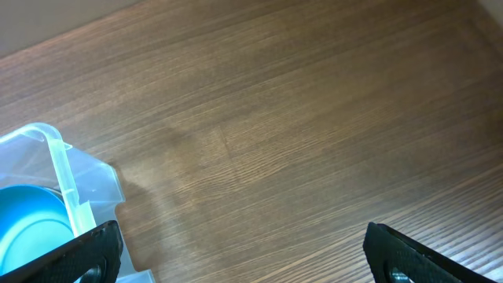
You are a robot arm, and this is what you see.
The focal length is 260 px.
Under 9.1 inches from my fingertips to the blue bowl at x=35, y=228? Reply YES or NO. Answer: NO.
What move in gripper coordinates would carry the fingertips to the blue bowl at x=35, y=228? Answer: Left 28.7 centimetres, down 17.6 centimetres, forward 18.5 centimetres.
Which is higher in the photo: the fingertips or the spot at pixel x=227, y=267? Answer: The fingertips.
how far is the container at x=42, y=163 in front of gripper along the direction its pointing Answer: 19.9 centimetres.
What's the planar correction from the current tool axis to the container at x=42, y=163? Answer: Left 25.8 centimetres, down 8.5 centimetres.
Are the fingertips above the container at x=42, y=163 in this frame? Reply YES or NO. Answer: NO.
